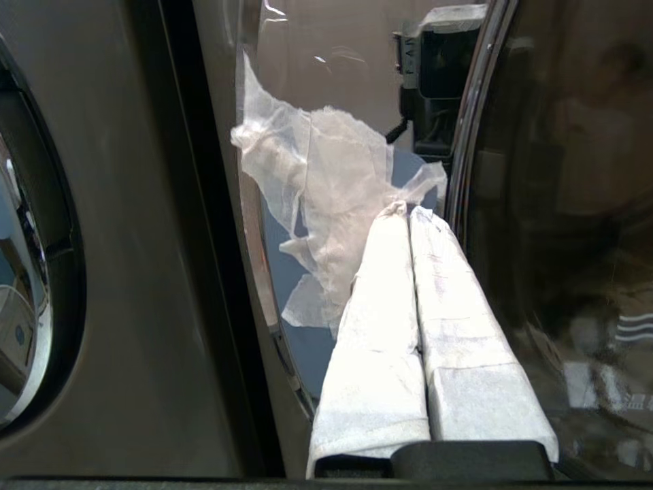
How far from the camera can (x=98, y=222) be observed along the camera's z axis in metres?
0.34

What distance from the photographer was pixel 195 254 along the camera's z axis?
1.175 feet

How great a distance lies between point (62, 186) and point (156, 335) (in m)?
0.13

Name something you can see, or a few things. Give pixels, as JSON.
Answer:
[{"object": "thin crumpled white sheet", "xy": [326, 171]}]

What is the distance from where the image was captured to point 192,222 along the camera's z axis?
0.35m

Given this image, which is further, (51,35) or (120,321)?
(120,321)

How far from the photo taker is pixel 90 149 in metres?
0.32

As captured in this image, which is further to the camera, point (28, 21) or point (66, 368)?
point (66, 368)

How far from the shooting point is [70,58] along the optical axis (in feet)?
0.99

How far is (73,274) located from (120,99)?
0.438 ft

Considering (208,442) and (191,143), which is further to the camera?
(208,442)

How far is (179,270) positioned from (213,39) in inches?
6.59

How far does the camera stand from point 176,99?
322 mm

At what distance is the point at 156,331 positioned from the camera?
364mm

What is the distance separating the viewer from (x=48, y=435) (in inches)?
16.26

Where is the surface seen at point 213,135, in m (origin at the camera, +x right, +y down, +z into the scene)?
(-0.078, -0.077, 0.326)

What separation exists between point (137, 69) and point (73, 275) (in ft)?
0.52

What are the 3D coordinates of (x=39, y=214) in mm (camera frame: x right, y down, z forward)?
(-194, -21, 323)
